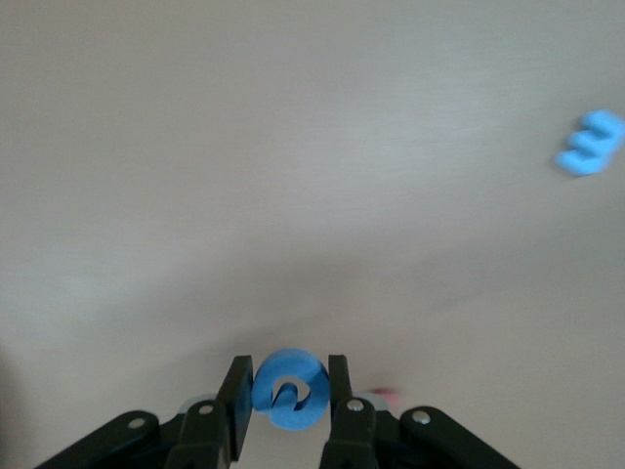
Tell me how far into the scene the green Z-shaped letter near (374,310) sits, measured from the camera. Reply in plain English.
I can't see the green Z-shaped letter here.

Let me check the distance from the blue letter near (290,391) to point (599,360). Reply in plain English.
Around 0.218 meters, point to point.

